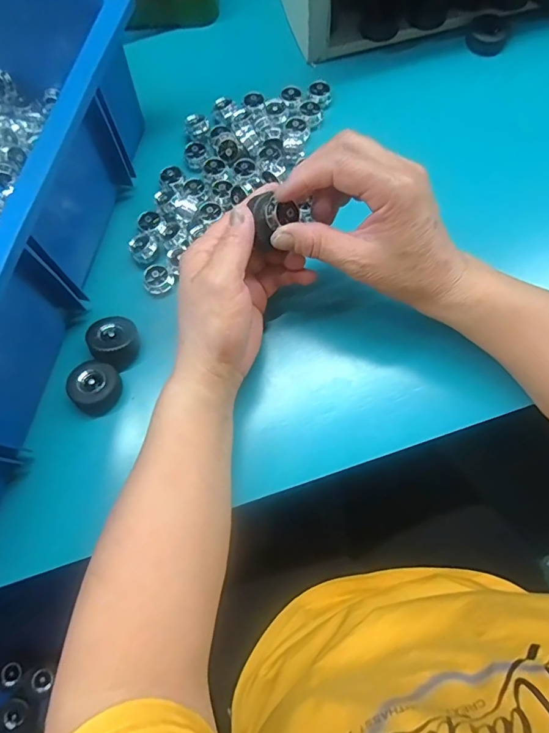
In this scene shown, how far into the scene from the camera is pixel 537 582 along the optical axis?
43.9 centimetres

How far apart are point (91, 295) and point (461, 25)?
1.491 ft

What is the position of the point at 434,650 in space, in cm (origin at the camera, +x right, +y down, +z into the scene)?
(10.6, 18.8, 29.1)

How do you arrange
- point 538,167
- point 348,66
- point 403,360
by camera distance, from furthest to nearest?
point 538,167 → point 348,66 → point 403,360

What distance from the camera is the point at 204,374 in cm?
26.9

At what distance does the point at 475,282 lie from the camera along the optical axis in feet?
0.925

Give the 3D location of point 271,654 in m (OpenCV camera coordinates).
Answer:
(-0.003, 0.270, 0.411)

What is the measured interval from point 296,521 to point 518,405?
31.5cm

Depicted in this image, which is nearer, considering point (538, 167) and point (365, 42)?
point (365, 42)

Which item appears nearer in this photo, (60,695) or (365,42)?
(60,695)

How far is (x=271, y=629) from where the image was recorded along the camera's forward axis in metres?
0.436

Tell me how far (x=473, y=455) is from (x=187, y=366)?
404 millimetres

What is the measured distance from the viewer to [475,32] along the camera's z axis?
1.459ft

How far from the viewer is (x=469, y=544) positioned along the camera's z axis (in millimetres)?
481

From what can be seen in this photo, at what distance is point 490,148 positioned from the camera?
2.298ft

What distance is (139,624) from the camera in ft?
0.775

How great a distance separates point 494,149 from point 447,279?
0.568m

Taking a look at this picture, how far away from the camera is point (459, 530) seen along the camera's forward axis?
1.616 ft

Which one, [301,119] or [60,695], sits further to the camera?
[301,119]

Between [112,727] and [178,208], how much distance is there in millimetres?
352

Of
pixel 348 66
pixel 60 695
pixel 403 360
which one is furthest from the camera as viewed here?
pixel 348 66

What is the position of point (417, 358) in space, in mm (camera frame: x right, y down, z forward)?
(113, -6, 346)
